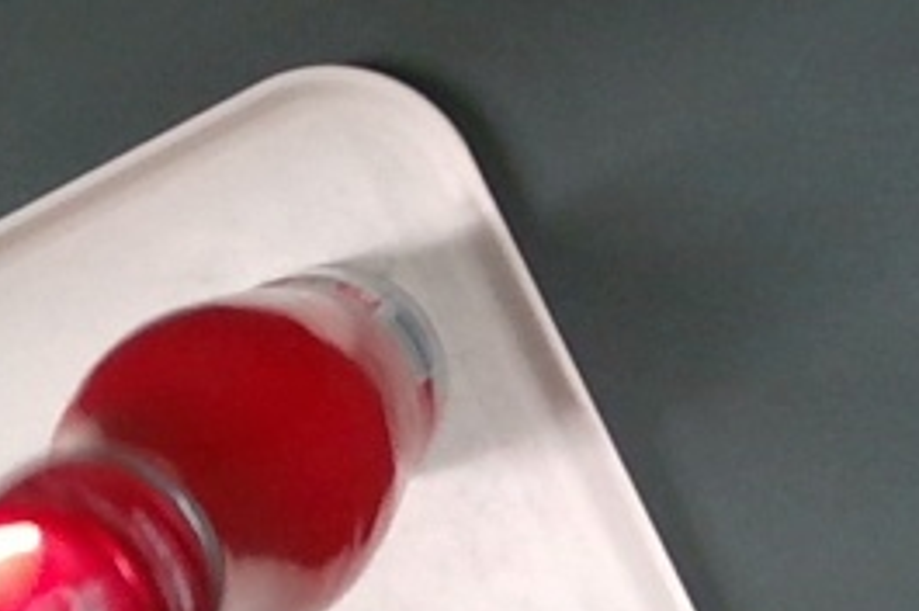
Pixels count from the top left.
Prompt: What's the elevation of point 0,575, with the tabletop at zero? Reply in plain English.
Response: Point 0,575 is 183 mm above the tabletop.

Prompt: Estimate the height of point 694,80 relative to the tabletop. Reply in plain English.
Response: Measured up from the tabletop, point 694,80 is at 0 mm.

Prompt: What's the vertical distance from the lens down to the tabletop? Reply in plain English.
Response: The lens's height over the tabletop is 298 mm.

